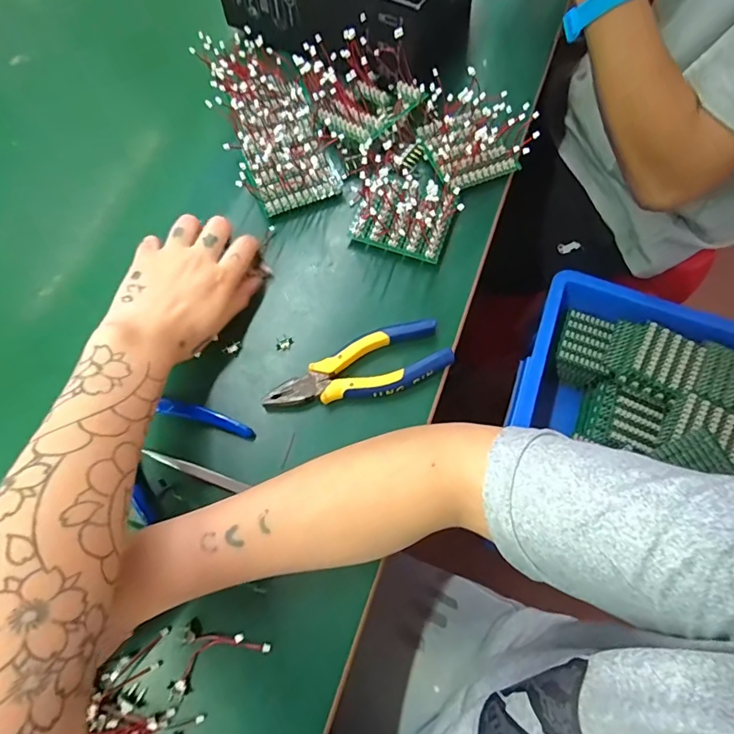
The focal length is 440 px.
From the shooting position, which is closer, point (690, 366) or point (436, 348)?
point (436, 348)

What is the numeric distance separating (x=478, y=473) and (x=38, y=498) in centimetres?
23.9

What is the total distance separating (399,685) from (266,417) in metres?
0.30

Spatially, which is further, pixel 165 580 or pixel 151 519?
pixel 151 519

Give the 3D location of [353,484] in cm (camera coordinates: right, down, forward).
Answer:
(-0.9, 7.6, 28.5)

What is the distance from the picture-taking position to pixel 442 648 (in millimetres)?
435

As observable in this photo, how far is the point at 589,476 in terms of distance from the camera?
24.1 cm

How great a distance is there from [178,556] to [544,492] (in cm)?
22.2

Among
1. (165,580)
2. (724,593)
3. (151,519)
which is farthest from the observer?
(151,519)

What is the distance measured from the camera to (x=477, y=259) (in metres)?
0.41

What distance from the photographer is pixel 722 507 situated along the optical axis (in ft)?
0.65

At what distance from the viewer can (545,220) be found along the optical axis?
660mm

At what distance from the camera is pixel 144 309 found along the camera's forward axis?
1.036 ft

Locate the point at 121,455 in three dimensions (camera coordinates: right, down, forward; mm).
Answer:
(-139, 50, 248)

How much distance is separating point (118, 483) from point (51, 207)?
70.7cm

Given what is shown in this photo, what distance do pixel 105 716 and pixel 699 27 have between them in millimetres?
748

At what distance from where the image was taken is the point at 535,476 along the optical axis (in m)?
0.26

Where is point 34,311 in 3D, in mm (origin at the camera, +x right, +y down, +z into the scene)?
(-527, -87, 696)

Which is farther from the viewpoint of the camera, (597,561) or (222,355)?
(222,355)

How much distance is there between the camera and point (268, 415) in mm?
362

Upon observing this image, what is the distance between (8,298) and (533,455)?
773 mm

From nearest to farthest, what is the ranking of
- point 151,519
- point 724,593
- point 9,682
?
point 9,682 → point 724,593 → point 151,519

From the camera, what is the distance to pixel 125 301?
1.040ft
